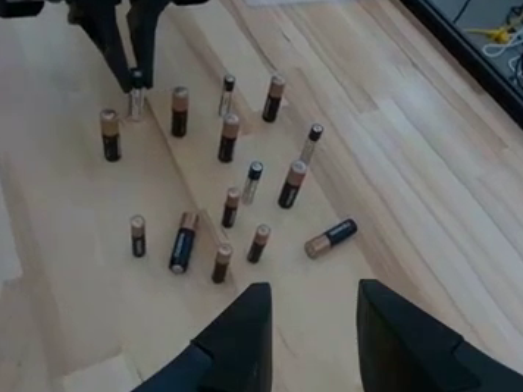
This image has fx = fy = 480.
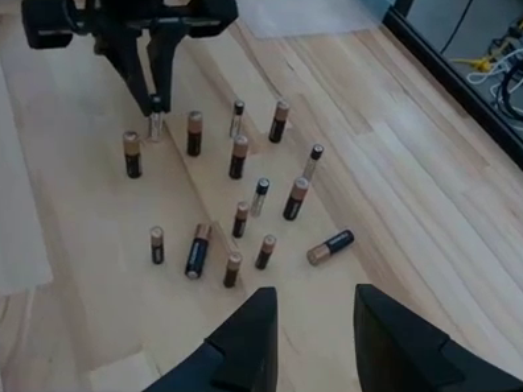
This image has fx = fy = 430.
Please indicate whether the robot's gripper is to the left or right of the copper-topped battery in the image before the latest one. right
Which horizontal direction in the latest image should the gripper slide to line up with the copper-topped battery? left
